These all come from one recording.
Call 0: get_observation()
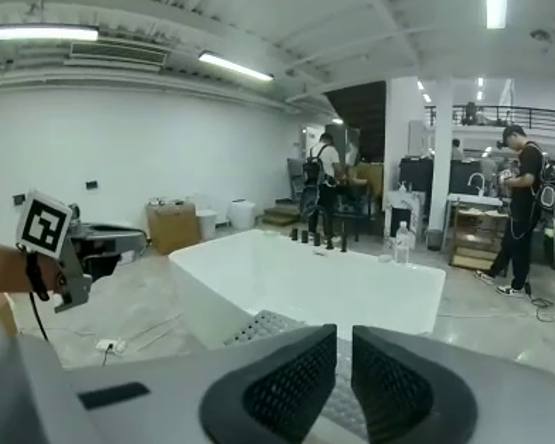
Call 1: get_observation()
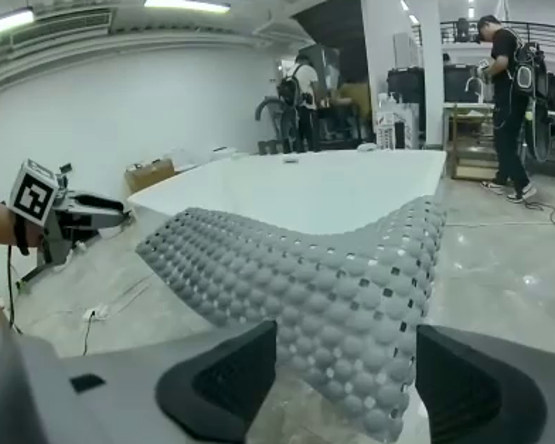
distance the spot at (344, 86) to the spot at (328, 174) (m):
2.75
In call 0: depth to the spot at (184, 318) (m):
1.58
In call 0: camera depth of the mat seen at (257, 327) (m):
0.65
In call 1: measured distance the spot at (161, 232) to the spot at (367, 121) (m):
3.22
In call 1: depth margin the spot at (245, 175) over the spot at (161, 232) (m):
0.89
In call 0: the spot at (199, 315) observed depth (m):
1.19
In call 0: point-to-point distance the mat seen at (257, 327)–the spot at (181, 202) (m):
3.11
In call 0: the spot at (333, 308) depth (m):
1.23
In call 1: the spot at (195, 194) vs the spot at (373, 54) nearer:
spot at (195, 194)
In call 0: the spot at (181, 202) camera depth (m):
3.36
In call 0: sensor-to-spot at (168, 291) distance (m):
2.03
